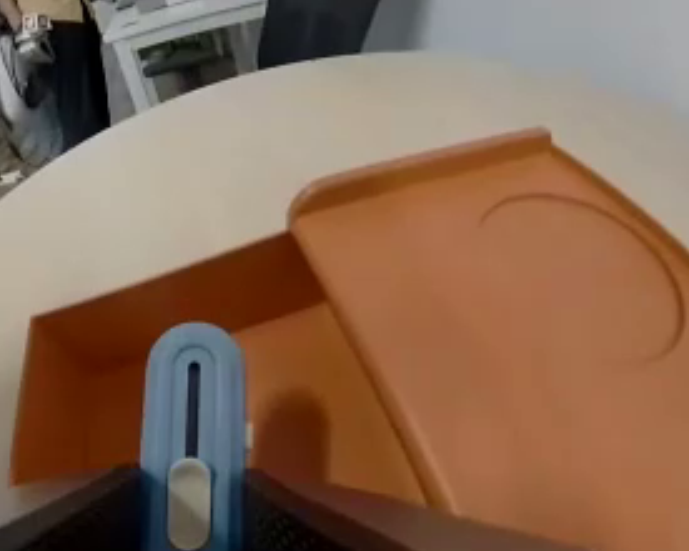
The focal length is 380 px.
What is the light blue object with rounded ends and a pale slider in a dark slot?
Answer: It looks like a small retractable box cutter.
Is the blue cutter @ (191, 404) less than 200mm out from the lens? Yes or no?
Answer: yes
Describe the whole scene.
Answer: A gripper holds a light blue cutter with a pale slider over an open orange container on a pale, rounded table. The container has an open section on the left and a flat orange surface with a curved line on the right. In the background there is a white piece of furniture, a dark object beside it, a pale wall and part of a person at the upper left.
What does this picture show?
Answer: It shows a gripper holding a small blue cutter above an orange container on a light-coloured table.
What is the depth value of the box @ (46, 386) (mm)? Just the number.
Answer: 120
